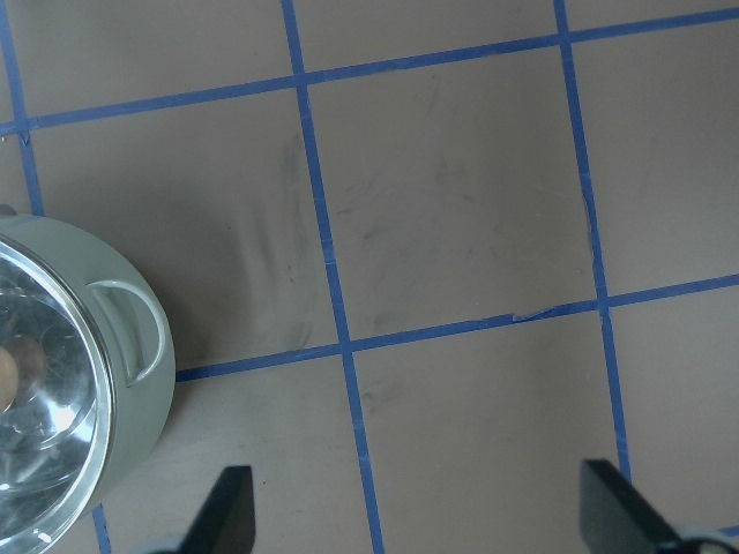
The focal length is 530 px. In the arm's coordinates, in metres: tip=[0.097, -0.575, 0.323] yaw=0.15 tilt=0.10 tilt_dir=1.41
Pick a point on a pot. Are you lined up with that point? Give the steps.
Pot: at (163, 382)
Spot straight below the gripper: (376, 342)
Error right in the image: about -0.169 m
Error up in the image: about -0.022 m
Image right, in the arm's axes = (cos(yaw), sin(yaw)) = (cos(0.15), sin(0.15)) = (0.989, 0.149)
Image up, in the arm's axes = (-sin(yaw), cos(yaw)) = (-0.149, 0.989)
Move = error right * image right + error up * image up = -0.169 * (0.989, 0.149) + (-0.022) * (-0.149, 0.989) = (-0.164, -0.047) m
Goal = tip + move = (0.097, -0.575) + (-0.164, -0.047) = (-0.067, -0.622) m
Length of the move = sqrt((-0.164)^2 + (-0.047)^2) = 0.171 m
Lined up (within 0.02 m)? 0.171 >= 0.02, so no
